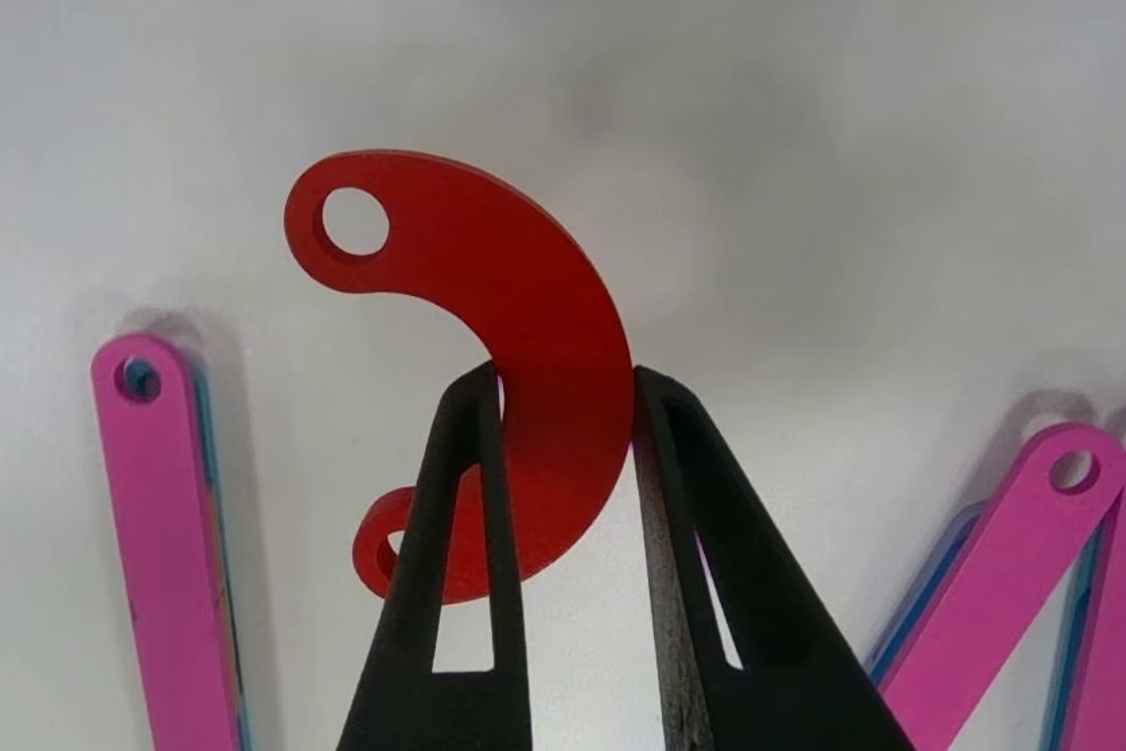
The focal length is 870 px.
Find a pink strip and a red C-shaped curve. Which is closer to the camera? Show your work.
Pink strip: at (172, 587), depth ≈ 19.1 cm
Red C-shaped curve: at (515, 358), depth ≈ 12.3 cm
Compare the depths: 12.3 < 19.1
Answer: red C-shaped curve
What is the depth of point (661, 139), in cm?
16.3
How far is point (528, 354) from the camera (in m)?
0.122
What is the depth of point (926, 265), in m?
0.167
